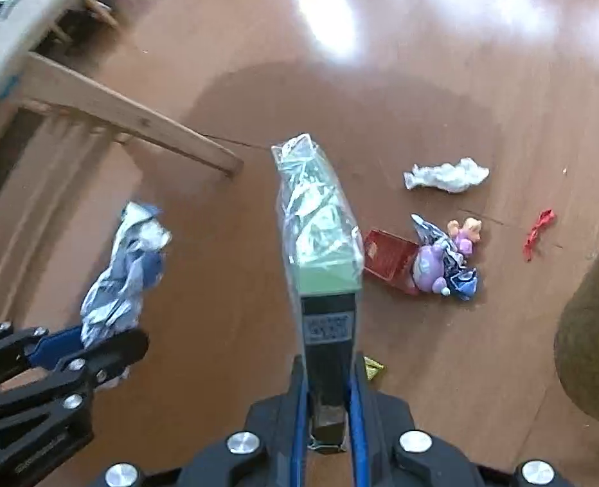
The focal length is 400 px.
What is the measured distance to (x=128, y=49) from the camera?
1128 millimetres

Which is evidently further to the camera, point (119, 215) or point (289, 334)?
point (119, 215)

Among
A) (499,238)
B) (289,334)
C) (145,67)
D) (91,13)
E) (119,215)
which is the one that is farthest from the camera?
(91,13)

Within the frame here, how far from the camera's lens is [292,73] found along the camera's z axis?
735 mm

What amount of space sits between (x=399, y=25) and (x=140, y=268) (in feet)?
2.448

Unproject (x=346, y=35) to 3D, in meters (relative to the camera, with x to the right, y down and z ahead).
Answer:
(0.090, -0.430, 0.732)

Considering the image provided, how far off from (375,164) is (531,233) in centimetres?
24.9

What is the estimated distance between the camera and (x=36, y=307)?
31.12 inches

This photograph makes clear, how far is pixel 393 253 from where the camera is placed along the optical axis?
1.545 ft

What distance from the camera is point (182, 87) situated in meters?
0.869

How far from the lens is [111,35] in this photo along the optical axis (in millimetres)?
1275

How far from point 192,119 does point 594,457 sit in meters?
0.909

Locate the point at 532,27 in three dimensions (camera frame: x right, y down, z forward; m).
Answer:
(0.434, -0.426, 0.579)

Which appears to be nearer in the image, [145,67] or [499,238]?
[499,238]

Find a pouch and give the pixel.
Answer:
[321, 229]

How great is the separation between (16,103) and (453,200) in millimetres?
570

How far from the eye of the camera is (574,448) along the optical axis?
0.330m

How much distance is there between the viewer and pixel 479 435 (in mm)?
385
